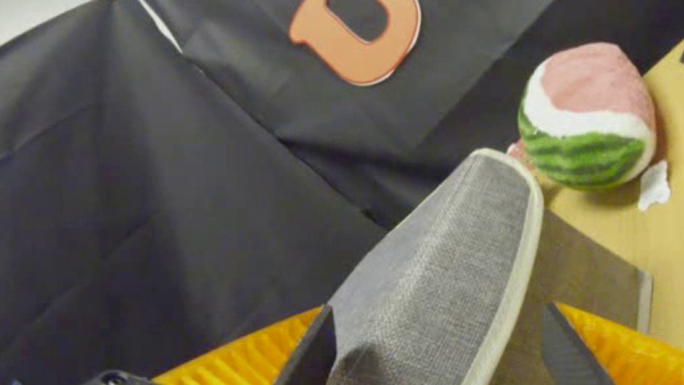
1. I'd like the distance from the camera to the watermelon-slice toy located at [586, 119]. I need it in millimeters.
about 345 mm
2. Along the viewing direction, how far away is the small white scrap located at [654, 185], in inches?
about 12.9 in
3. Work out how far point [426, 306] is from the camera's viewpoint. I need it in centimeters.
about 15.3 cm
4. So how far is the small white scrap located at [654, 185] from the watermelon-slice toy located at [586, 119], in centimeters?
about 10.3 cm
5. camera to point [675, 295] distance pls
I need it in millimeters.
about 220 mm
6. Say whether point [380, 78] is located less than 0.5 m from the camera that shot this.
no
